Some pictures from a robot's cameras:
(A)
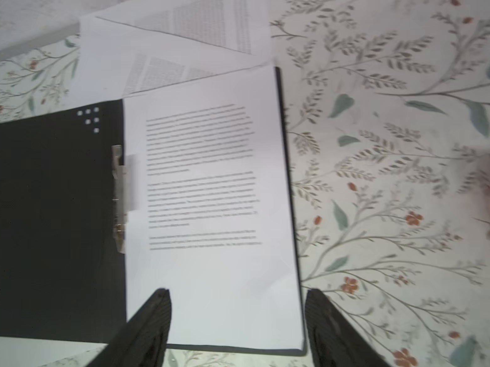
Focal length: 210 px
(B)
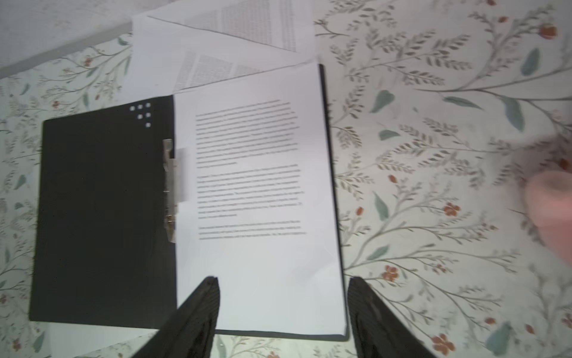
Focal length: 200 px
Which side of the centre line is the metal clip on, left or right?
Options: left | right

left

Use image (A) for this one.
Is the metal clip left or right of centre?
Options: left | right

left

